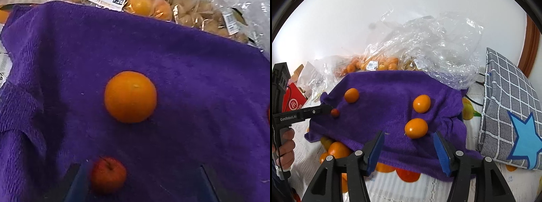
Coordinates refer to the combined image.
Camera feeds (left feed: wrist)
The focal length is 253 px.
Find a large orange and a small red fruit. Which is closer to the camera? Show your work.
Large orange: pixel (131, 97), depth ≈ 18.0 cm
Small red fruit: pixel (108, 174), depth ≈ 14.8 cm
Compare the depths: 14.8 < 18.0
Answer: small red fruit
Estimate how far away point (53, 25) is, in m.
0.20
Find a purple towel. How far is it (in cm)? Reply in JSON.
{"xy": [187, 74], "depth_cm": 26.2}
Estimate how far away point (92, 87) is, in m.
0.21
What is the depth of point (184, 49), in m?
0.27
